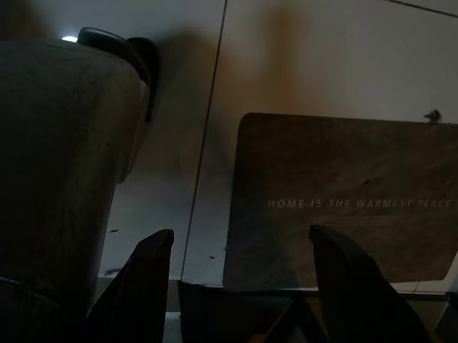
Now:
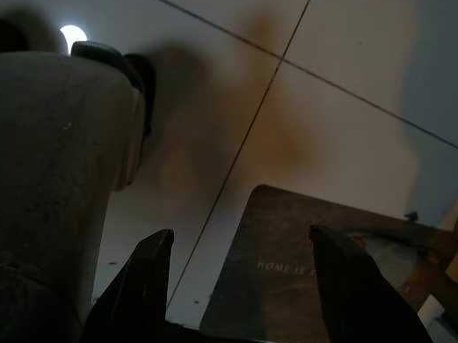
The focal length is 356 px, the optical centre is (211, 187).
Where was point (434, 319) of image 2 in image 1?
out of view
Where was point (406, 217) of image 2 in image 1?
[426, 118]
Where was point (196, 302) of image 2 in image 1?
[212, 257]
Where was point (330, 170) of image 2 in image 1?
[321, 80]
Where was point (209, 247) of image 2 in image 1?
[210, 195]
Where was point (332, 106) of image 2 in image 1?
[306, 4]
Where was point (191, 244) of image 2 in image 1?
[189, 194]
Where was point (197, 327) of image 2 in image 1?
[220, 285]
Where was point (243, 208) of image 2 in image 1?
[235, 144]
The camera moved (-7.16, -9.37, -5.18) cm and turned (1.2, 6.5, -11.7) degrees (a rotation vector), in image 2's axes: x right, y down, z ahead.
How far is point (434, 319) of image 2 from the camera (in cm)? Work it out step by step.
In image 1: out of view, so can't triangulate
Depth by eye: about 82.2 cm
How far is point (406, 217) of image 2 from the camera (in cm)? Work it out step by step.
In image 1: (426, 118)
Lens distortion: small
With the camera's turn undone = (426, 118) rotated by (-1.2, -6.5, 11.7) degrees = (382, 168)
Disparity in y = 168 - 217 = -49 px
Pixels from centre = 168 - 187 = -19 px
Depth = (focal length * move down - pixels from centre * move ahead) / disparity = (356 * (-9.37) - (-19) * (-5.18)) / (-49) = (-3335.72 - 98.42) / (-49) = -3434.14 / (-49) = 70.1 cm
